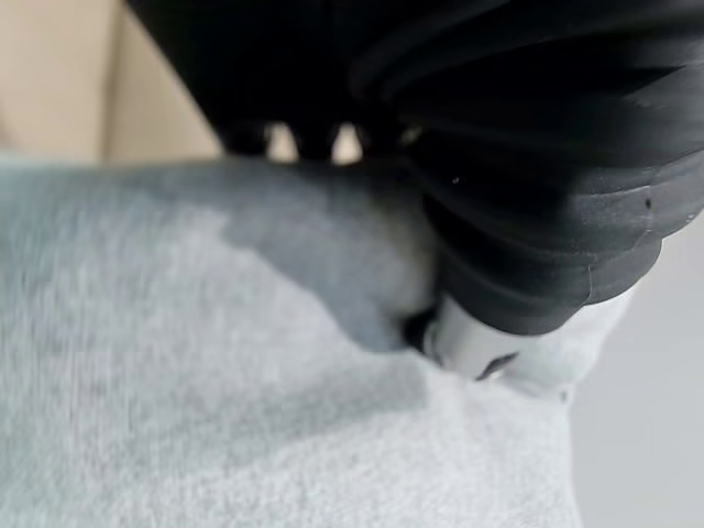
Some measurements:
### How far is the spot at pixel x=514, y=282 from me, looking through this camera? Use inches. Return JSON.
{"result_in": 2.5}

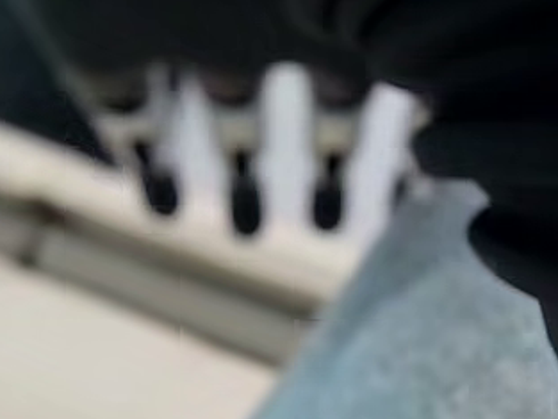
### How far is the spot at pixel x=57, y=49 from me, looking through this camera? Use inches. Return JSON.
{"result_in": 4.3}

